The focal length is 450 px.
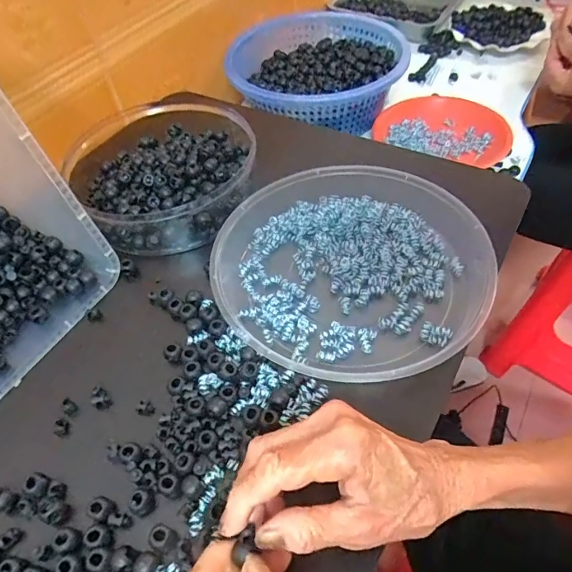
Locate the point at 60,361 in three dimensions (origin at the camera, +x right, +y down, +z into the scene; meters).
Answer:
(-0.196, 0.066, 0.391)

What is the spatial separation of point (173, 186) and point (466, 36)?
735mm

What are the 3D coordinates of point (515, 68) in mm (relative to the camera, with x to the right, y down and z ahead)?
(411, -390, 800)

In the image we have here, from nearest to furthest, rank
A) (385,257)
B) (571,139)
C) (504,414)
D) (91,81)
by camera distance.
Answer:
1. (385,257)
2. (91,81)
3. (571,139)
4. (504,414)

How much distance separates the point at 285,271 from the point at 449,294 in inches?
5.85

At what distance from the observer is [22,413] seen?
36.5 cm

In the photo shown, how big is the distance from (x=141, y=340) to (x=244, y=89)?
1.344ft

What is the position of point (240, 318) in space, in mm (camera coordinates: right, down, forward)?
(-38, 27, 382)

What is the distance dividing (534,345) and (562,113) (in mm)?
496

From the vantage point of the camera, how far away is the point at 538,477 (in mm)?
269

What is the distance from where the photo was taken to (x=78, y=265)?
1.381 ft

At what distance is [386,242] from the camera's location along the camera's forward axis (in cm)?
42.4

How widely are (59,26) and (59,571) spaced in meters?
0.515

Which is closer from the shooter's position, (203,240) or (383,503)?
(383,503)

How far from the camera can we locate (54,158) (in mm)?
555

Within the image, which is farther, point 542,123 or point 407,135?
point 542,123

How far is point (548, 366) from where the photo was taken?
1.020 metres

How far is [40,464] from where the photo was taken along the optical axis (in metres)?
0.355

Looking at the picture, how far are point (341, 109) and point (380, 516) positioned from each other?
546 mm

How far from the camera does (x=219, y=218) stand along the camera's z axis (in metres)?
0.453

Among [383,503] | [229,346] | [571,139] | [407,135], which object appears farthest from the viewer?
[571,139]

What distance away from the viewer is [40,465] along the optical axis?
355 mm

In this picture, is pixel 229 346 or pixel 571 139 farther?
pixel 571 139
